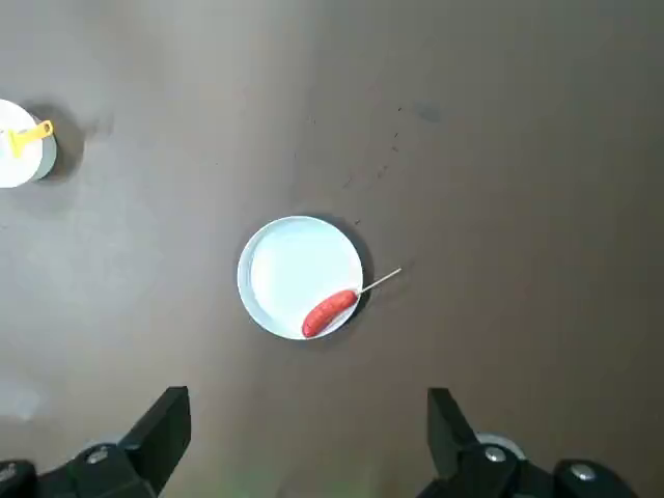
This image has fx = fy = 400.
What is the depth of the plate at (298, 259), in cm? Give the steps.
Actual size ≈ 17.9 cm
Opposite edges: (251, 314), (339, 231)
Size in pixels = sqrt((339 - 251)^2 + (314 - 231)^2) = 121 px
Distance from the camera = focal length * actual size / size in pixels = 400 * 17.9 / 121 = 59.2 cm
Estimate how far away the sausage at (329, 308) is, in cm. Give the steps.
Actual size ≈ 9.2 cm
Opposite edges: (303, 331), (351, 290)
Size in pixels = sqrt((351 - 303)^2 + (331 - 290)^2) = 63 px
Distance from the camera = focal length * actual size / size in pixels = 400 * 9.2 / 63 = 58.4 cm
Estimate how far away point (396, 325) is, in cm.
60.3
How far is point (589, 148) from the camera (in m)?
0.559
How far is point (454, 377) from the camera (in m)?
0.608
